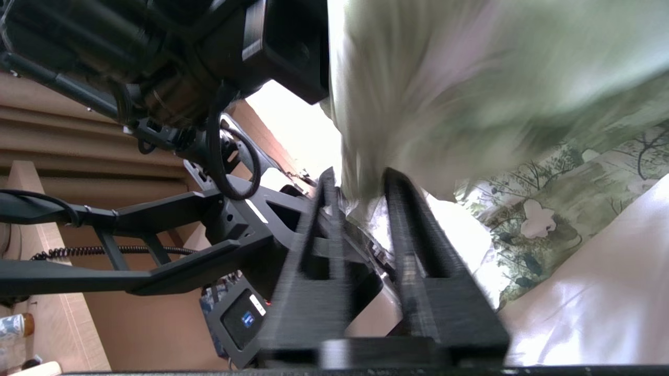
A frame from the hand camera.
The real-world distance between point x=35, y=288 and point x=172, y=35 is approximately 0.186 meters.
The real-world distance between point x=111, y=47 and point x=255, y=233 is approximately 0.221 meters.
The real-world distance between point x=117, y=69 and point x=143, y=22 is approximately 0.033 meters.
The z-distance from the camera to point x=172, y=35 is 0.196 meters.
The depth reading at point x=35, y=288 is 0.216 meters.
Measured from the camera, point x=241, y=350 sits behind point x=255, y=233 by 0.199 meters.
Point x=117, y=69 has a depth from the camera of 0.199 meters.
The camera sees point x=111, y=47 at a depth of 0.190 meters.
